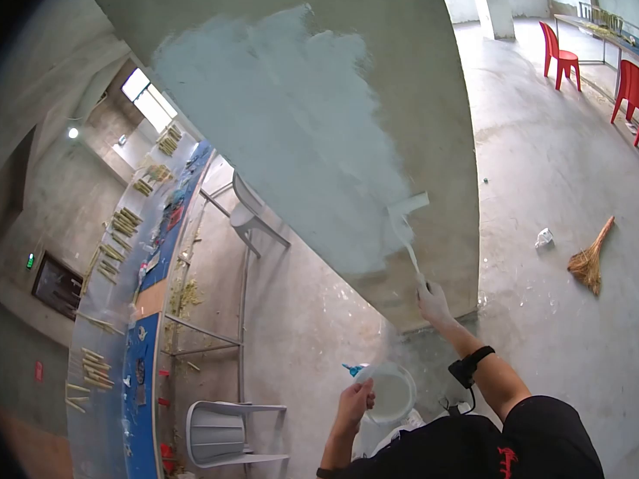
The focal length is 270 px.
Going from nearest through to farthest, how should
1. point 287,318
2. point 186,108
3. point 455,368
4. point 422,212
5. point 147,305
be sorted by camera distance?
point 186,108, point 455,368, point 422,212, point 147,305, point 287,318

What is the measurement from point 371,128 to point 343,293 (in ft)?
5.048

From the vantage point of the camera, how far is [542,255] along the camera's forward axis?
1.249 metres

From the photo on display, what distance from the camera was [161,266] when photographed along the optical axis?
1752 millimetres

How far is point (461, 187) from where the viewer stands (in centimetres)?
57.6

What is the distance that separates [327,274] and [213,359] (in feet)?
4.330

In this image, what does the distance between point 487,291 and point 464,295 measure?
1.399ft

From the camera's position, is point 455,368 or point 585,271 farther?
point 585,271

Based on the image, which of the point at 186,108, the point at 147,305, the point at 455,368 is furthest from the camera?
the point at 147,305

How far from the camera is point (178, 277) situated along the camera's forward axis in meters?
3.089

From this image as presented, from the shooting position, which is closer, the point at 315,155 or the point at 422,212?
the point at 315,155

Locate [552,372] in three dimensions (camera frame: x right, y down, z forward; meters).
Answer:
(1.236, 0.735, 0.894)

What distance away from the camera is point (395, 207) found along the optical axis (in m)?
0.624

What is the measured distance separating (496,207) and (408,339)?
113.1cm

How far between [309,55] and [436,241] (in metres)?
0.635

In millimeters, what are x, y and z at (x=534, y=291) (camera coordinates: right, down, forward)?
(1258, 304, 1172)

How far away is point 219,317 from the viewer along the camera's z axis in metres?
2.289

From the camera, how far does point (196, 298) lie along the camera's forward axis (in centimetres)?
270.1

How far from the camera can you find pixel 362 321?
1677 millimetres

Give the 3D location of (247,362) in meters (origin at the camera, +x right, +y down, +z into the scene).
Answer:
(-0.606, 0.966, 1.922)

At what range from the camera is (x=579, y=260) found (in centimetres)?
106.6

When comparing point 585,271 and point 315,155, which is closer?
point 315,155

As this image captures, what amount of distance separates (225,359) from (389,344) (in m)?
1.406
